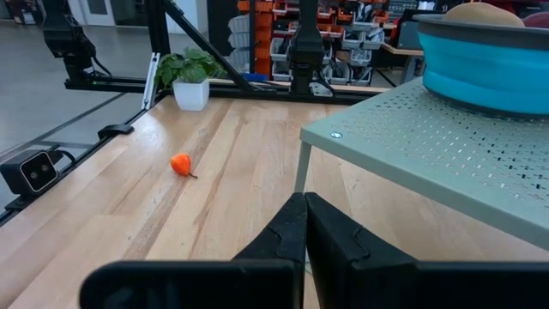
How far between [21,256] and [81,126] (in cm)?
259.6

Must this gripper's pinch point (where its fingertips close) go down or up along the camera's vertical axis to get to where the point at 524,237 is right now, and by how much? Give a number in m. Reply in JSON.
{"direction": "down", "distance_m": 0.024}

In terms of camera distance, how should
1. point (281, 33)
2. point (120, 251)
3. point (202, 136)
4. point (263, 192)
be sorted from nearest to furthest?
point (120, 251)
point (263, 192)
point (202, 136)
point (281, 33)

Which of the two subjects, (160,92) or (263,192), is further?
(160,92)

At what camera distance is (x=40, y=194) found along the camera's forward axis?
0.369 meters

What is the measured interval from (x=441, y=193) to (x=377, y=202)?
0.754ft

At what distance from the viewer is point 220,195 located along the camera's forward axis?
0.390m

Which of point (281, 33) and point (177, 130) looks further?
point (281, 33)

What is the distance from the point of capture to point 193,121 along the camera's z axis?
0.607 meters

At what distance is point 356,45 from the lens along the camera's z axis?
213.7 centimetres

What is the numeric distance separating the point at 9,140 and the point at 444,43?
292.6 centimetres

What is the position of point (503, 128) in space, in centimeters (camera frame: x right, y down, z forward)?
(20.3, -2.5, 24.4)

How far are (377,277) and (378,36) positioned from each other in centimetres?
241.1

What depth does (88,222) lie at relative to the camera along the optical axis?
1.090ft

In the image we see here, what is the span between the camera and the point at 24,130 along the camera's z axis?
2.278m

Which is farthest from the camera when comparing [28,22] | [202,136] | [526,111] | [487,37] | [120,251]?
[28,22]

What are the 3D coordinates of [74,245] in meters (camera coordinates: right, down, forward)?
(-0.221, 0.099, 0.301)

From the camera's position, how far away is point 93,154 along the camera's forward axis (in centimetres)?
46.8

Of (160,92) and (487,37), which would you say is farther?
(160,92)

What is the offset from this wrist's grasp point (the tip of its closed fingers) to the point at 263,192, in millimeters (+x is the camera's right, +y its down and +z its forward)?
(-27, 34, 291)

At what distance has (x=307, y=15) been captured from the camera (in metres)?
0.646

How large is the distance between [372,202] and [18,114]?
3.350 metres

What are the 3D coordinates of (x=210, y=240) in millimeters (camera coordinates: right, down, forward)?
(-75, 97, 318)

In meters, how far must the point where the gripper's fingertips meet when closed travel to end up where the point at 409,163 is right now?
0.114

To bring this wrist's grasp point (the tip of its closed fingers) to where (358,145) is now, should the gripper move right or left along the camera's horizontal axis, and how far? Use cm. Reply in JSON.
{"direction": "right", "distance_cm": 5.1}

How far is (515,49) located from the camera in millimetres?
217

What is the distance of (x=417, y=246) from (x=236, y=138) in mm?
357
